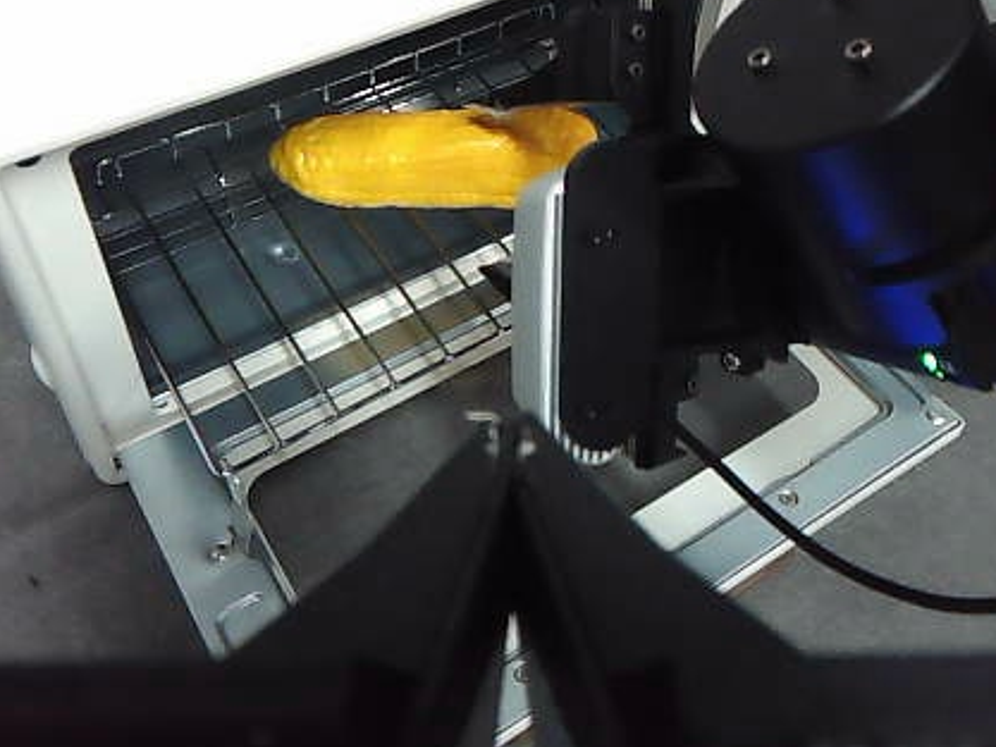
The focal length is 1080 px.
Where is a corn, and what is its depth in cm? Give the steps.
Pixel: (431, 158)
Edges: (432, 109), (435, 205)
Size in the image = √((435 - 432)² + (205 - 109)²) = 96 px
Actual size ≈ 3.5 cm
Depth = focal length · actual size / size in the image = 1080 · 3.5 / 96 = 39.4 cm
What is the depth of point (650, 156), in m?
0.244
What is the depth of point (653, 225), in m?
0.247
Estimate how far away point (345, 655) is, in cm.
7.8
